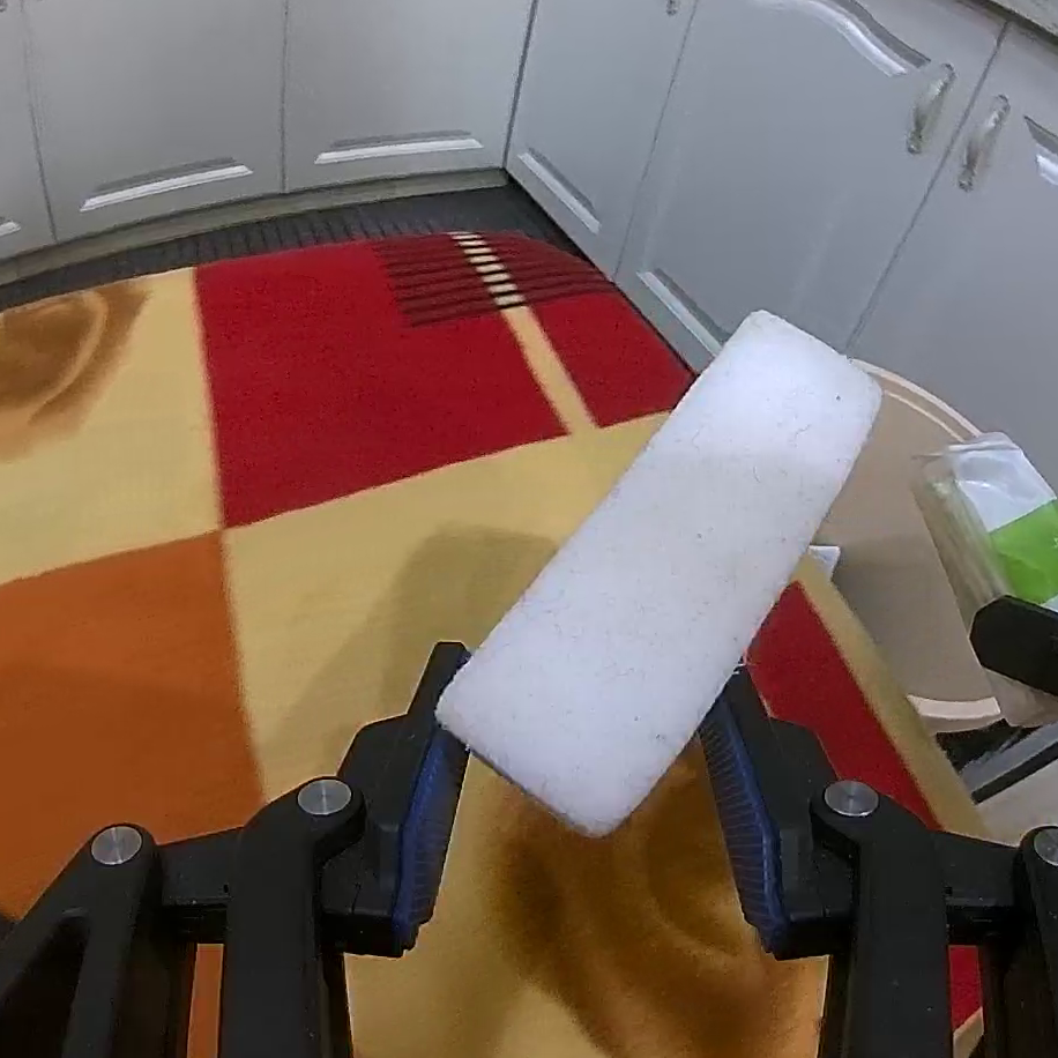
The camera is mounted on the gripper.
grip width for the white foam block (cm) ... 2.7
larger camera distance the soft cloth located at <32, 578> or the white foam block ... soft cloth
